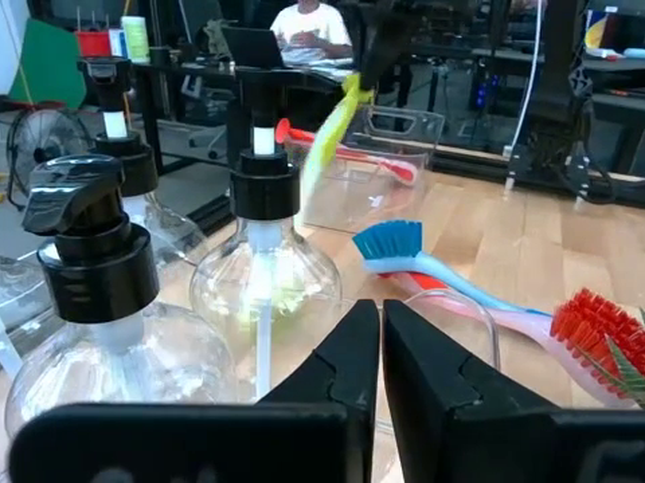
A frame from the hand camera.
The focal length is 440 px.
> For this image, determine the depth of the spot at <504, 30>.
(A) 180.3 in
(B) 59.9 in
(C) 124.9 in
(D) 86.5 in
(B) 59.9 in
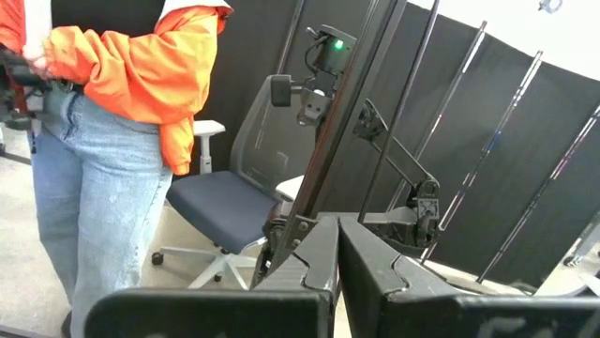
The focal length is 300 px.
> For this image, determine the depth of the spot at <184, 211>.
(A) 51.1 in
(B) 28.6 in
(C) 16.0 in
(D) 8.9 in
(A) 51.1 in
